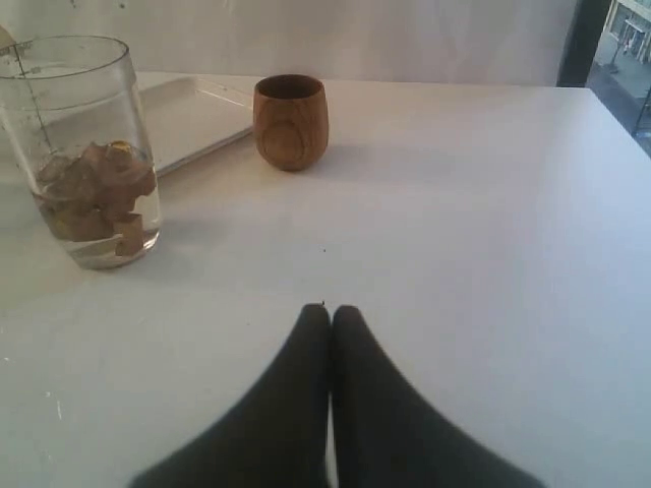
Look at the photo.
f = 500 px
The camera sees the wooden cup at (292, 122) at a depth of 46.5 cm.
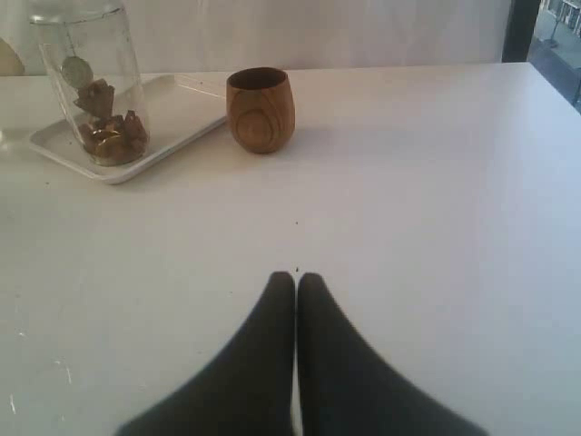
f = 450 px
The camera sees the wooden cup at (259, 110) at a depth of 44.3 cm.
